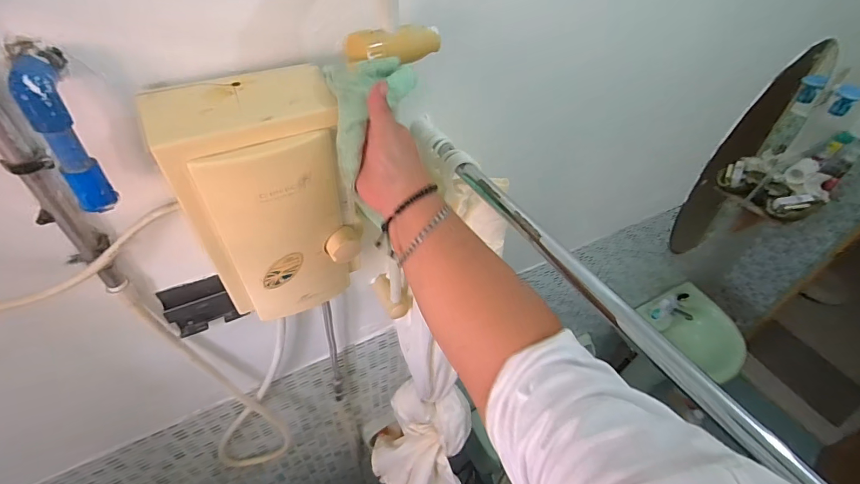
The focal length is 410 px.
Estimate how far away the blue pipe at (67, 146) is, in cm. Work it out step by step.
Edges: (20, 54), (100, 212)
Real size ≈ 15.2 cm
Size in the image = √((100 - 20)² + (212 - 54)²) = 177 px
Depth = focal length × real size / size in the image = 410 × 15.2 / 177 = 35.2 cm
